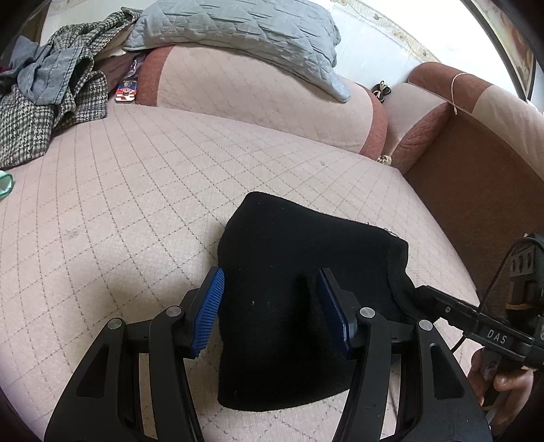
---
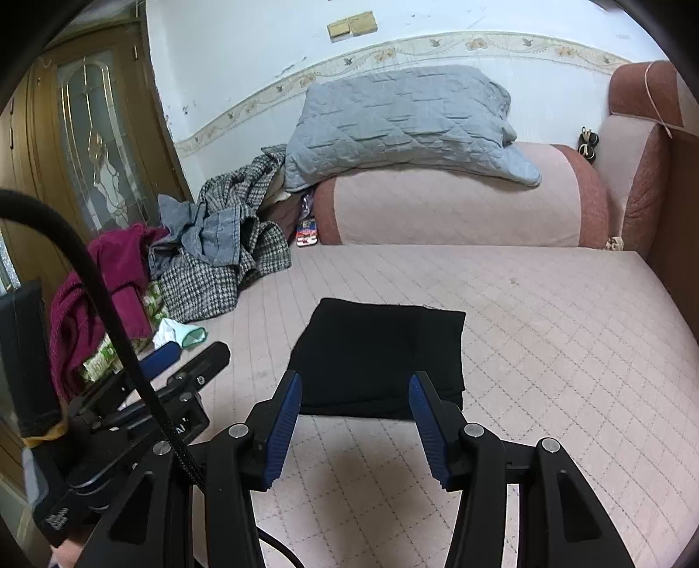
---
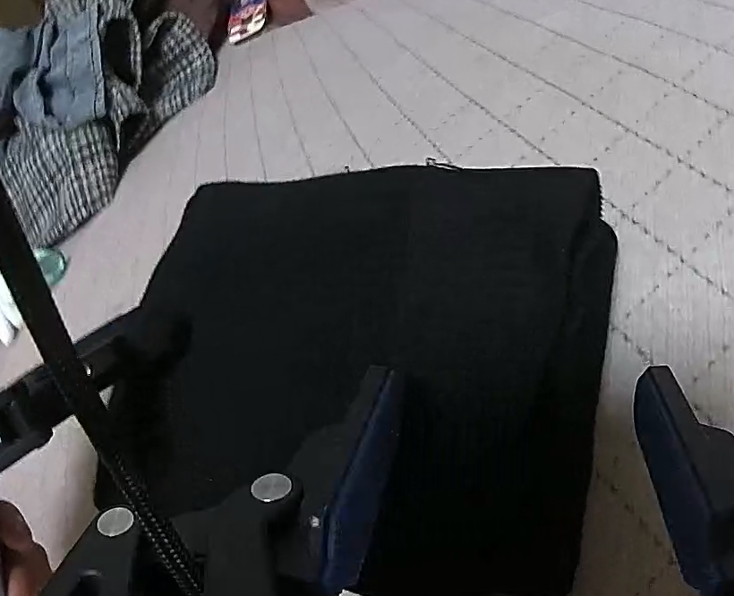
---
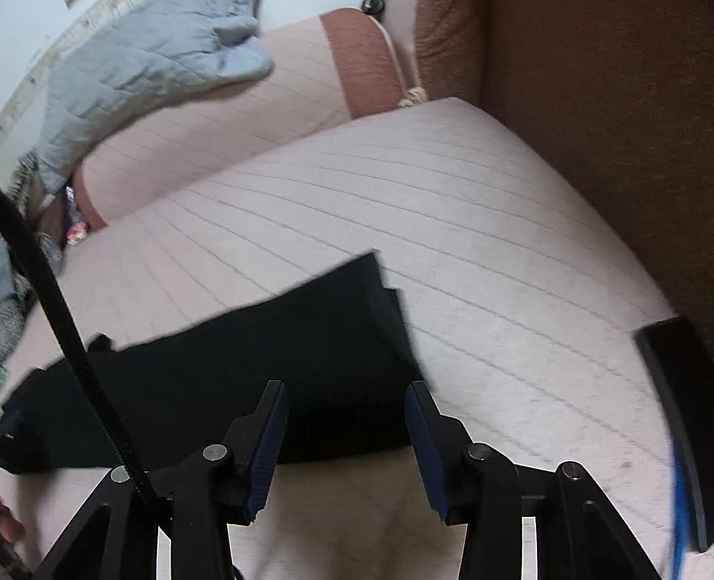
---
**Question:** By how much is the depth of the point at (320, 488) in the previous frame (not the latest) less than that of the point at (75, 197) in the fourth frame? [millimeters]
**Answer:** 496 mm.

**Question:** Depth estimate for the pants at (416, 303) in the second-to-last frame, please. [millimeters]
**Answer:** Around 151 mm.

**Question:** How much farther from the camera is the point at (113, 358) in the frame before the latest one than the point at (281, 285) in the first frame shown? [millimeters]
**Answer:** 48 mm.

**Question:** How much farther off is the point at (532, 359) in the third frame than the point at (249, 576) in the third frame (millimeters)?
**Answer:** Around 68 mm.

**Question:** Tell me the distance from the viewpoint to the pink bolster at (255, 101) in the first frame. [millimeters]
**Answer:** Around 486 mm.

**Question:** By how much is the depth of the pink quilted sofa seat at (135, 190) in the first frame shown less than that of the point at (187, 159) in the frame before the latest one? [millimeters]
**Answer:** 302 mm.

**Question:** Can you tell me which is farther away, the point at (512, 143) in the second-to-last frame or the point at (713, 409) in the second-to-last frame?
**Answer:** The point at (512, 143) in the second-to-last frame.

